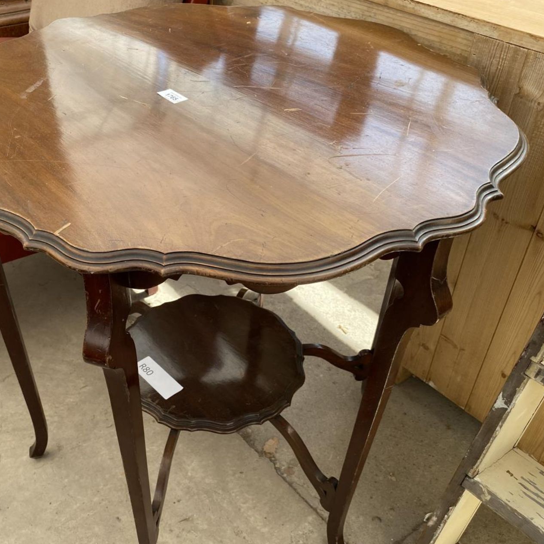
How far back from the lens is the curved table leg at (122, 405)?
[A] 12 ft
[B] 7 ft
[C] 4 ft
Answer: C
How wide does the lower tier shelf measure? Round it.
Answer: 1 ft
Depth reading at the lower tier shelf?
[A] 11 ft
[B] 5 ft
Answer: B
